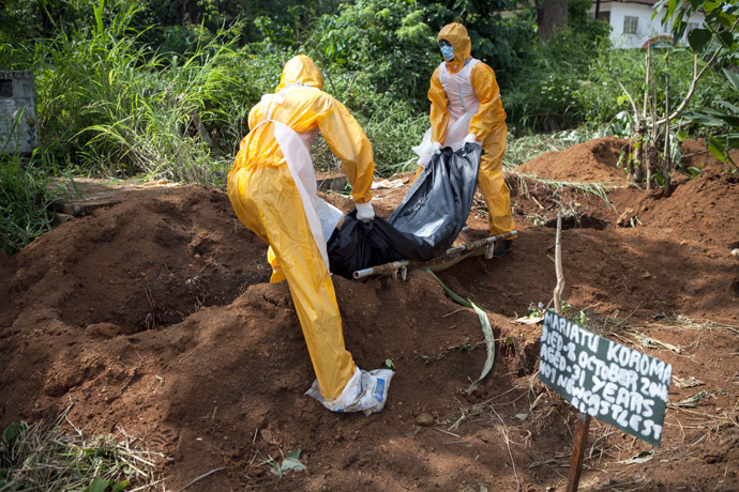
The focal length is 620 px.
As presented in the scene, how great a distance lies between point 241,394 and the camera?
115 inches

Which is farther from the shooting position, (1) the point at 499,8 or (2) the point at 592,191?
(1) the point at 499,8

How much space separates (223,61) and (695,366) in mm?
6173

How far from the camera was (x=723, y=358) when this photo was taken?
11.8 feet

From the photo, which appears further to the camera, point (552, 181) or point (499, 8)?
point (499, 8)

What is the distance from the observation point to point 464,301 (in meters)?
3.94

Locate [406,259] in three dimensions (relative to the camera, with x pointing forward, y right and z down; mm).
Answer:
(3762, 225, 81)

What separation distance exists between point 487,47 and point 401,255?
7.87 metres

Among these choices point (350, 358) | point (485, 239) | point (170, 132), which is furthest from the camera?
point (170, 132)

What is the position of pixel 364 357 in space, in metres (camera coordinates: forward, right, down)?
(3.28, -0.03, 0.59)

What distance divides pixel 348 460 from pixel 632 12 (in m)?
28.2

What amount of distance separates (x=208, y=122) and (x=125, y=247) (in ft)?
9.77

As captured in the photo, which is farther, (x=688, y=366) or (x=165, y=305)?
(x=165, y=305)

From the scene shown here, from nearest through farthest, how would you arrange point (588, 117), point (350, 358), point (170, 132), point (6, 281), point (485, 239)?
point (350, 358)
point (6, 281)
point (485, 239)
point (170, 132)
point (588, 117)

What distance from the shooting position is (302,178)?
10.3 ft

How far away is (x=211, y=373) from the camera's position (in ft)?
9.50

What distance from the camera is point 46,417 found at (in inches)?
109

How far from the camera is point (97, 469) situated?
99.0 inches

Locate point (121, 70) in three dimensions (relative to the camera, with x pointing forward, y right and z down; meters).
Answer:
(6.19, -2.48, -1.76)

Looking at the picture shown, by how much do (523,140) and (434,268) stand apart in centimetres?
558

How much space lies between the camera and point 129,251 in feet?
13.9

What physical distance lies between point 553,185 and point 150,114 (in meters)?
4.15

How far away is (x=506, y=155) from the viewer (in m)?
8.61
